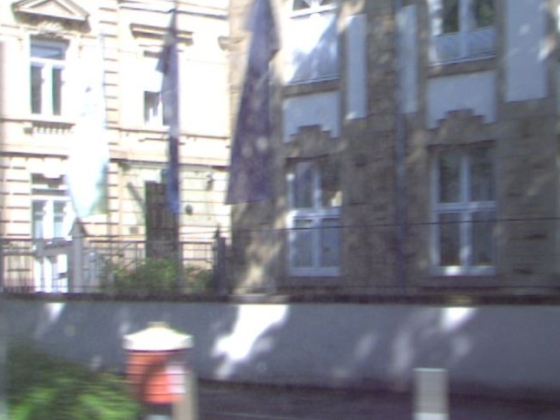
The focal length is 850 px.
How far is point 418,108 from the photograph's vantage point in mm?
15609

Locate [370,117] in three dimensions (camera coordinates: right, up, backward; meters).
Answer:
(1.72, 1.65, -16.04)

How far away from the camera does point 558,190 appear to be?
46.3 feet

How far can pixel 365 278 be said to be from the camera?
1600 cm

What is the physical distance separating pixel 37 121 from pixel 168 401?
20502 millimetres

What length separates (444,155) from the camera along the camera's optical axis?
1593cm

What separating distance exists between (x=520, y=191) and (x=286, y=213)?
4844 mm

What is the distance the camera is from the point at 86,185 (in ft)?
50.7

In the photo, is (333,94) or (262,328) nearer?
(262,328)

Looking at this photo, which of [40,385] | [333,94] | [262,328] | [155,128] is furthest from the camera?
[155,128]

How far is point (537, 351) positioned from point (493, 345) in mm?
449

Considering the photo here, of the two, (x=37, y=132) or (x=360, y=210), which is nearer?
(x=360, y=210)

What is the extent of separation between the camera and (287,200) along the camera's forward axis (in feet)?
56.6

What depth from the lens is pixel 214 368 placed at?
405 inches

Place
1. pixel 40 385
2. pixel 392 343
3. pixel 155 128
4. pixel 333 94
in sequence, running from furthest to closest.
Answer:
pixel 155 128 → pixel 333 94 → pixel 392 343 → pixel 40 385

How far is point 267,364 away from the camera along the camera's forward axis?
9858 mm

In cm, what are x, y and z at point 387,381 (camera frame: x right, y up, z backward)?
(116, -177, -898)

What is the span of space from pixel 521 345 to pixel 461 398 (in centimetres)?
81

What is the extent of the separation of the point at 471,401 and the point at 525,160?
6.98 m

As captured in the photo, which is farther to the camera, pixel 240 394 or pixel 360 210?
pixel 360 210

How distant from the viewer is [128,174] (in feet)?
86.4

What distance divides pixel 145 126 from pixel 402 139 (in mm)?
12669

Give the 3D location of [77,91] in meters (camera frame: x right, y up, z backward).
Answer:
(-5.86, 3.28, -25.63)
